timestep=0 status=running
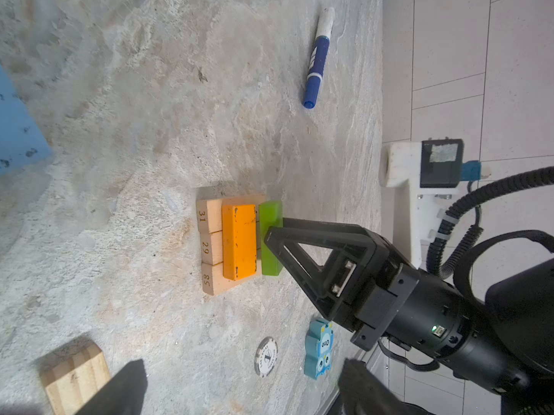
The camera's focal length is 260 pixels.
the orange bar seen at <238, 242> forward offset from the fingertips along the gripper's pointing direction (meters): 0.121
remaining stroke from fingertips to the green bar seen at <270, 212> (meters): 0.145
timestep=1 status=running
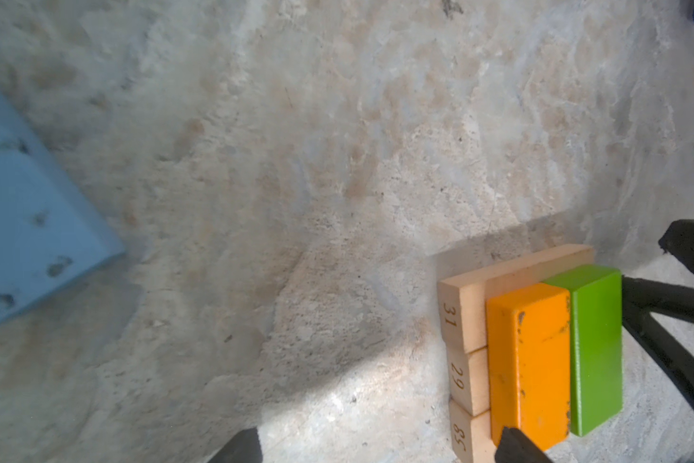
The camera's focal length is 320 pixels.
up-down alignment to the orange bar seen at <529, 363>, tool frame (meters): up: 0.007
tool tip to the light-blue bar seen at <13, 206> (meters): 0.101
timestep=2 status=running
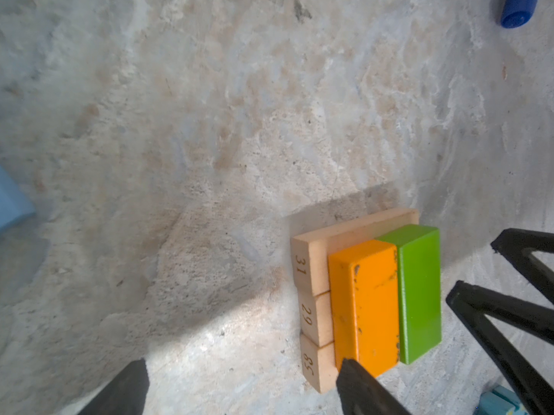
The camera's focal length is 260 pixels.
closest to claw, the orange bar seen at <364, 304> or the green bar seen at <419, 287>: orange bar
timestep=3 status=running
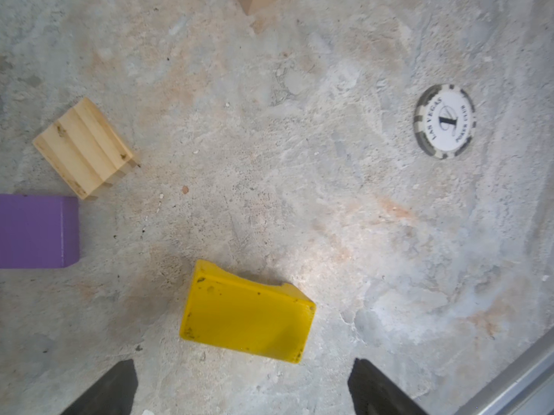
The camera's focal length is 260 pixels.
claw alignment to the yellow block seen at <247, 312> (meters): right: 0.003 / up: 0.004
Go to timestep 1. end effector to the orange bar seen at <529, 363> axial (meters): 0.024
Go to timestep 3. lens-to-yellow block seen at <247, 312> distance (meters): 0.115
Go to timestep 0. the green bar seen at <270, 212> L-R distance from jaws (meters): right: 0.026
